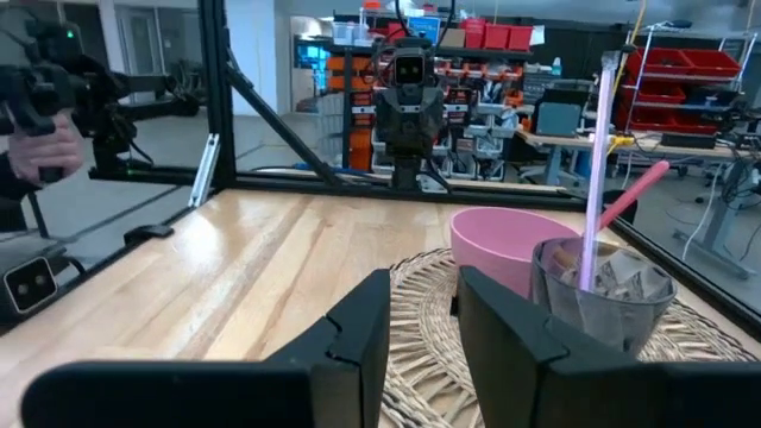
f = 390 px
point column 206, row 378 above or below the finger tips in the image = below
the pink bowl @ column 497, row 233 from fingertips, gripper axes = right by 4.6 inches, then down by 4.4 inches, then forward by 11.7 inches
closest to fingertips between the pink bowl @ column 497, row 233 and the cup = the cup
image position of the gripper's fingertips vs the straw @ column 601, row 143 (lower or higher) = lower
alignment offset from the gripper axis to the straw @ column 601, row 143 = right by 5.3 inches, then up by 0.5 inches
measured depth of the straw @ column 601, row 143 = 10.0 inches
